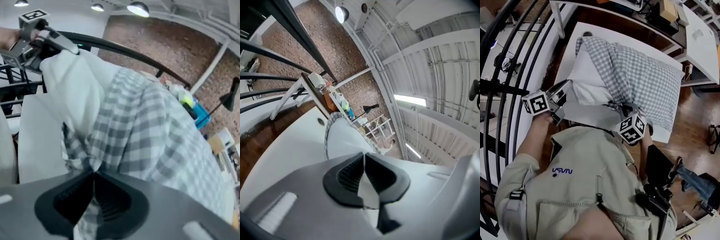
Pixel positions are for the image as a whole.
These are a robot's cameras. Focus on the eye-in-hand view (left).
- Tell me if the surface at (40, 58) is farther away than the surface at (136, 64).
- No
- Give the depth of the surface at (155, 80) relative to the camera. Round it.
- That's 0.9 meters.
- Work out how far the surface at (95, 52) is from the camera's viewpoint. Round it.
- Depth: 5.3 meters.
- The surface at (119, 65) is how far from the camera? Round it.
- Depth: 4.2 meters.
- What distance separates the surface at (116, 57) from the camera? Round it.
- The surface at (116, 57) sits about 4.2 meters away.
